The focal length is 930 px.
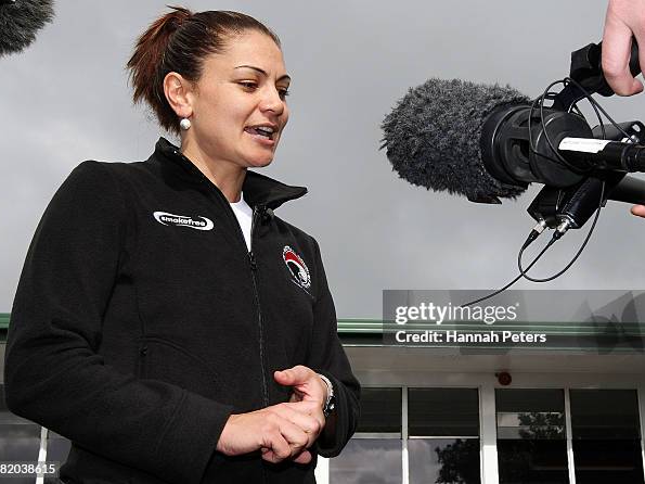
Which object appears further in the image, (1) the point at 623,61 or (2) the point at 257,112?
(2) the point at 257,112

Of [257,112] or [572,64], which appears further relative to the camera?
[257,112]

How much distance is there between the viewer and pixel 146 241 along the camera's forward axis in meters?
2.35

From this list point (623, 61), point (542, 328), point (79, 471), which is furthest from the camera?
point (542, 328)

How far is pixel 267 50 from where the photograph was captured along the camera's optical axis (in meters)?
2.67

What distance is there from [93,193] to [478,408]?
39.4ft

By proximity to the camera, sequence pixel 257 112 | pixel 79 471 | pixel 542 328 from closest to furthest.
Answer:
pixel 79 471 < pixel 257 112 < pixel 542 328

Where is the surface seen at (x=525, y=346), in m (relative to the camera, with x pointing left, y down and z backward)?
(-2.65, 1.37, -12.16)

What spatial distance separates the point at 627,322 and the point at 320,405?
10680mm

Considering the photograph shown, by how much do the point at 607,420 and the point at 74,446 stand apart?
12577mm

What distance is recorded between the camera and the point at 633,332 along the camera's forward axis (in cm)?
1210

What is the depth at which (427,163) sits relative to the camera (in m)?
2.33

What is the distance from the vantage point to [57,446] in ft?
44.0

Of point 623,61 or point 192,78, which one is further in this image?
point 192,78

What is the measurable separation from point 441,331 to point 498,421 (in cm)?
226

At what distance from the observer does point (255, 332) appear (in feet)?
7.81

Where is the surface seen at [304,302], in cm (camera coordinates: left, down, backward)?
(5, 17, -267)

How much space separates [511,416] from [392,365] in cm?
190

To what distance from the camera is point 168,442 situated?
6.71 feet

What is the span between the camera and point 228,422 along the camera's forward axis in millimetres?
2086

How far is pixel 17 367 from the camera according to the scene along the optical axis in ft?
6.94

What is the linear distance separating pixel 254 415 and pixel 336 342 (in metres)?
0.77

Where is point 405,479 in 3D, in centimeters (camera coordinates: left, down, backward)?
(-120, 341, -1341)
